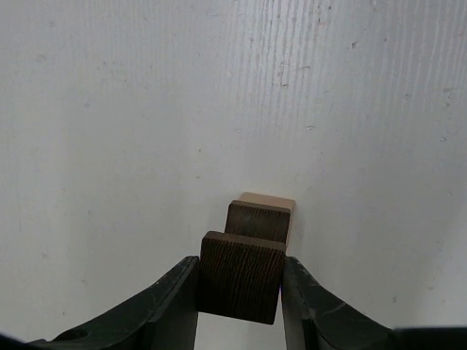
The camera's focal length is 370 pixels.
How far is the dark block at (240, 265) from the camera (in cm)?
13.5
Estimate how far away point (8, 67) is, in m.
0.220
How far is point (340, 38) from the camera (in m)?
0.182
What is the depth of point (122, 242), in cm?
24.0
